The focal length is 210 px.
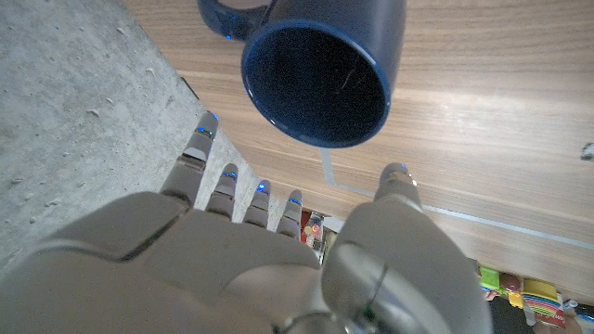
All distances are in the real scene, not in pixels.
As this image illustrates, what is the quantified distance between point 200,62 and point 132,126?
12.3cm

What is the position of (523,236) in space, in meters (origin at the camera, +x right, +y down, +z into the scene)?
(0.404, 0.104, 0.360)

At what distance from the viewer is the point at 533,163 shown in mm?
226

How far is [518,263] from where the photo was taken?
481mm

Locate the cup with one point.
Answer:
(319, 69)

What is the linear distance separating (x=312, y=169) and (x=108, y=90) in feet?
1.114

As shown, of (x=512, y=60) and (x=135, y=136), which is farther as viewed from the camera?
(x=135, y=136)

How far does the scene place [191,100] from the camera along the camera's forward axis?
360 millimetres

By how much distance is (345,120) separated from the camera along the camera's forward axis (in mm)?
139

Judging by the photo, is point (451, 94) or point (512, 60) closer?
point (512, 60)

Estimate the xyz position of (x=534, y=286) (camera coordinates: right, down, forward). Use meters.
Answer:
(0.783, 0.343, 0.668)

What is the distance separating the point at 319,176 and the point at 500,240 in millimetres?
374

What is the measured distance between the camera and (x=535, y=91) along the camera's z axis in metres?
0.165

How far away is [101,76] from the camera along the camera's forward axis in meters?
0.238

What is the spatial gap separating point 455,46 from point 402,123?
9.3 centimetres

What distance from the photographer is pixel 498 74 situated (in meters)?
0.165

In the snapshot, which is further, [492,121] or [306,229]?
[306,229]

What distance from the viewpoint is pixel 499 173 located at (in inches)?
10.04
